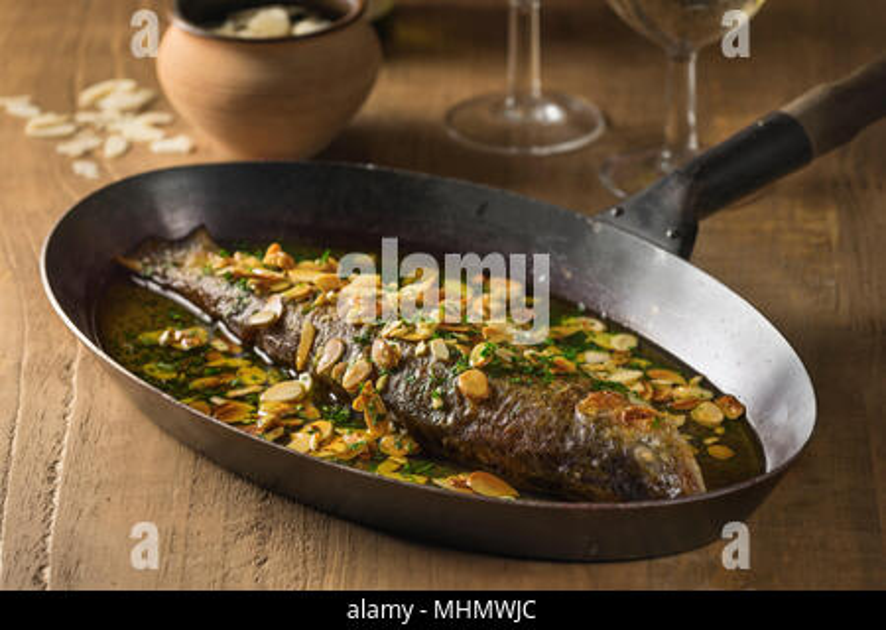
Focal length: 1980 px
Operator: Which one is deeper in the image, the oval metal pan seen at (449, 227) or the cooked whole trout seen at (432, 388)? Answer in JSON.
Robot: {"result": "oval metal pan"}
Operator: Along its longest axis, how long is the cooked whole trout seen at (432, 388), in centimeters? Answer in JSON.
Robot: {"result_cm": 27.8}
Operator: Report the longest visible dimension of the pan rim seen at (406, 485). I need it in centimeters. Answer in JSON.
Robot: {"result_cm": 31.3}
